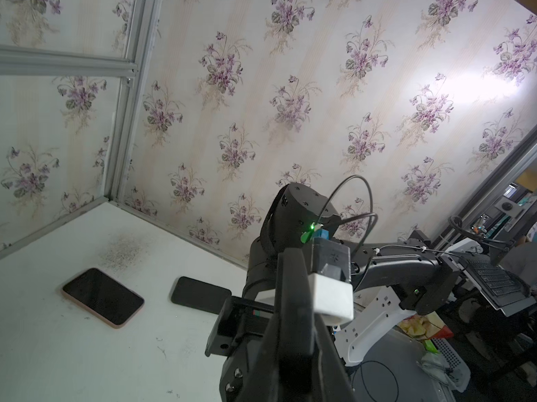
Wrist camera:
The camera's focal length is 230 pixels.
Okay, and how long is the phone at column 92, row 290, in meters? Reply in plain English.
The estimate for the length of the phone at column 92, row 290 is 0.150 meters.

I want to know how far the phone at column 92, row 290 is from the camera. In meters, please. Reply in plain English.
The distance between the camera and the phone at column 92, row 290 comes out to 0.508 meters.

